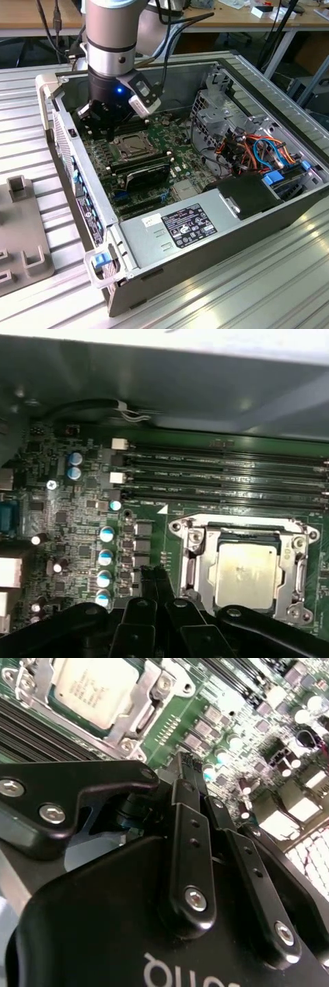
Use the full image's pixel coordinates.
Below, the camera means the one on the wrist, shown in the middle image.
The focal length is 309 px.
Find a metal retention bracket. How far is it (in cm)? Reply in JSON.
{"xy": [188, 561], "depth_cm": 20.3}
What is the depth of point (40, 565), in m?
0.203
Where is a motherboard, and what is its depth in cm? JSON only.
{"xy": [83, 518], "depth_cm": 20.4}
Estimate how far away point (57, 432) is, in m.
0.203
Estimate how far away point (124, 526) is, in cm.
20.5
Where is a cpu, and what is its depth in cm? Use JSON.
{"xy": [246, 575], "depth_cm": 20.1}
